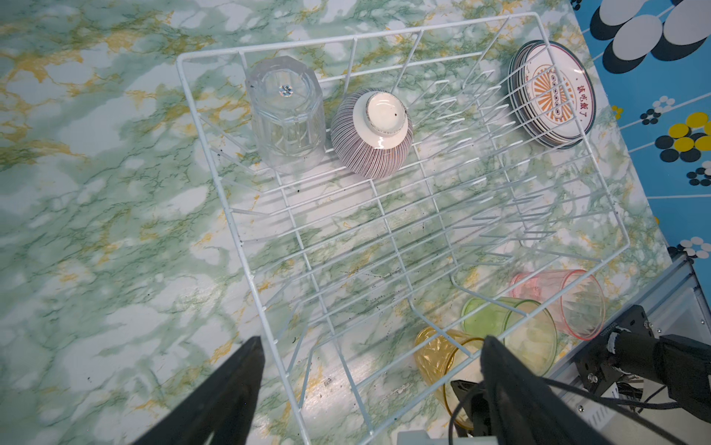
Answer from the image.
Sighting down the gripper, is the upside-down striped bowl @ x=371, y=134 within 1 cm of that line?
nope

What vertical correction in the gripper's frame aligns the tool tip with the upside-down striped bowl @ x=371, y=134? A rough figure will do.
up 3 cm

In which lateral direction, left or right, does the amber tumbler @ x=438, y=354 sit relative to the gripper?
right

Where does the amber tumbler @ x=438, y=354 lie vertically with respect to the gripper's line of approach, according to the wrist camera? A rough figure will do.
down 19 cm

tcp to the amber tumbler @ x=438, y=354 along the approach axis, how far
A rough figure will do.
13 cm

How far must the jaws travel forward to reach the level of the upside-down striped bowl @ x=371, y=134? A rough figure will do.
23 cm

